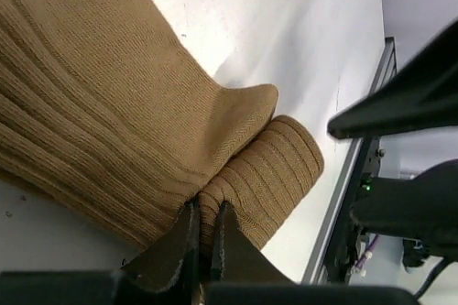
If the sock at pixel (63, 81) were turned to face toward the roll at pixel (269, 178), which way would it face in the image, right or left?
right

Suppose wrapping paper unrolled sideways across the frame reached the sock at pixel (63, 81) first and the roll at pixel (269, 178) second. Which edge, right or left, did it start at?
left

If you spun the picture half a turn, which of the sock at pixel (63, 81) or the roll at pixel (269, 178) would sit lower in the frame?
the sock

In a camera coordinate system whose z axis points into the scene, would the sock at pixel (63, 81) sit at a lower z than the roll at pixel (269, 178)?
yes

